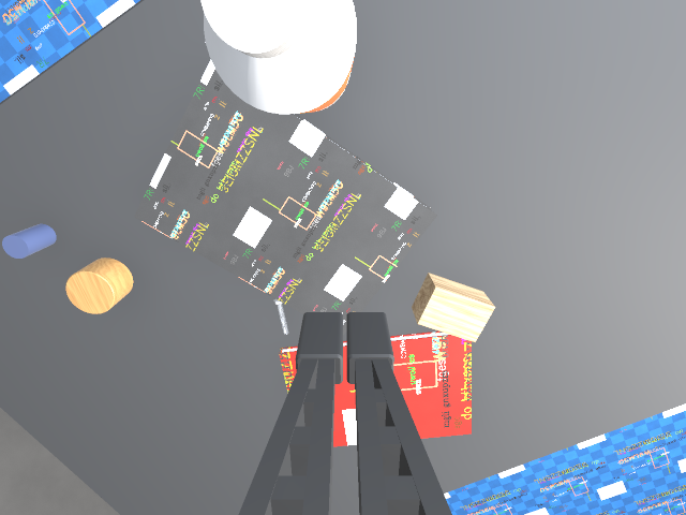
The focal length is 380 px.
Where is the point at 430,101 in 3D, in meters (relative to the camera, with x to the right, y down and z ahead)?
(0.068, -0.121, 0.295)

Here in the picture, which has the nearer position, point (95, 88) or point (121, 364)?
point (95, 88)

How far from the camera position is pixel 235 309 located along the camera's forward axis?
1.185ft

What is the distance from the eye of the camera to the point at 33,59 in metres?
1.112

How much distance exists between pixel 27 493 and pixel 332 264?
21.12 inches

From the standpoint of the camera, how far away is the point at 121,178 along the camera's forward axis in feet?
1.038

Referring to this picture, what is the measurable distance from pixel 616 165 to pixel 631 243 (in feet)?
0.243

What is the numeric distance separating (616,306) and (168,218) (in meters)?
0.412

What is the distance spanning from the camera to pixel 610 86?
0.291m

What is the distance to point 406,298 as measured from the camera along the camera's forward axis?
0.357 m

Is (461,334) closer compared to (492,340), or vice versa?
(461,334)

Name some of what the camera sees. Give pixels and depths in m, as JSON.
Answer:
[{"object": "bottle", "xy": [271, 37], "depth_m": 0.115}, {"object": "block", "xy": [451, 308], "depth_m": 0.326}, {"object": "cylinder", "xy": [99, 285], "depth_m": 0.317}, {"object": "bolt", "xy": [282, 317], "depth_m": 0.358}, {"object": "book", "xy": [280, 204], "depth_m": 0.301}]

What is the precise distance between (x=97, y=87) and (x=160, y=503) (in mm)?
459

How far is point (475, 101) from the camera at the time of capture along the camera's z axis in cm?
29.5

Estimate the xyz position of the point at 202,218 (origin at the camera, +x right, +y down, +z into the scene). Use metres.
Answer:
(-0.113, -0.032, 0.305)

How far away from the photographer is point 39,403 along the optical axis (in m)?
0.402

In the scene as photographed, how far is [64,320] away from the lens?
36.5cm

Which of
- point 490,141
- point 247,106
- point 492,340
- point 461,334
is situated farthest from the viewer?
point 492,340
